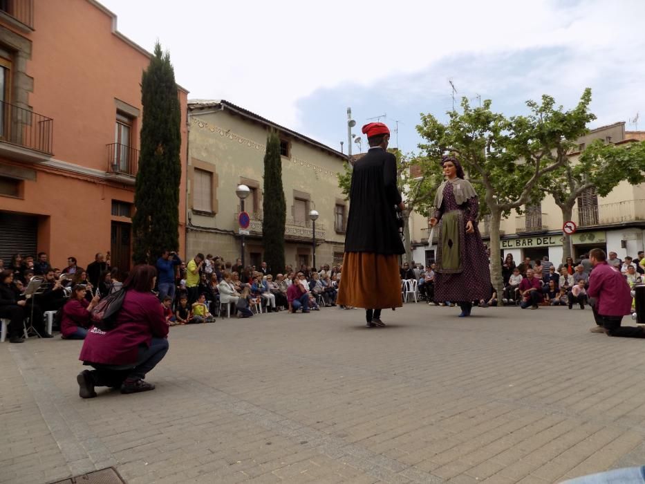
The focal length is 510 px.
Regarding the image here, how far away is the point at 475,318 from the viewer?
380 inches

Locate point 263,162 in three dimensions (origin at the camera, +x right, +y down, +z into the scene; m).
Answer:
(-2.68, -3.60, 23.08)

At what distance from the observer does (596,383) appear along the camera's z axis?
13.1 feet

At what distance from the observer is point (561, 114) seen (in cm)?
1435

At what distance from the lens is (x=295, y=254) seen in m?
25.5

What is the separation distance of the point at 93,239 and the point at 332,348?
11424mm

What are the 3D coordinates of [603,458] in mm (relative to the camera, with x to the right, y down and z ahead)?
(1348, 1038, 2435)

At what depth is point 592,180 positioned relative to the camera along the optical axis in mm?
20633

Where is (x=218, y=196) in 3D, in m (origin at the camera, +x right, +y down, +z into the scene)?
(-4.26, -1.87, 20.67)

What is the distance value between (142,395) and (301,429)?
1.69 meters

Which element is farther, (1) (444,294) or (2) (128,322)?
(1) (444,294)

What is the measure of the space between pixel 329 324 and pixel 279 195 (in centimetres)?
1373

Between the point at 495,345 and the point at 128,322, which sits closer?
the point at 128,322

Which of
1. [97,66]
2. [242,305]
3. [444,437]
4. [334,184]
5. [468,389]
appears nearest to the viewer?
[444,437]

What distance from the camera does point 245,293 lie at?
44.8 ft

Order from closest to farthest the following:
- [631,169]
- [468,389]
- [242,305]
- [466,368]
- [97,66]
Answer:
1. [468,389]
2. [466,368]
3. [242,305]
4. [97,66]
5. [631,169]

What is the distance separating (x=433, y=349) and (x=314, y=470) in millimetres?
3626

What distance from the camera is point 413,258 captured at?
4087cm

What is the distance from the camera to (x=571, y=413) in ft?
10.4

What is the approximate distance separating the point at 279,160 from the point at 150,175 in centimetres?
845

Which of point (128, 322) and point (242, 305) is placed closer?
point (128, 322)

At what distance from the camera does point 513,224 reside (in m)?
35.1

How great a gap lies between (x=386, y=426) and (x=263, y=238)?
19.1 metres
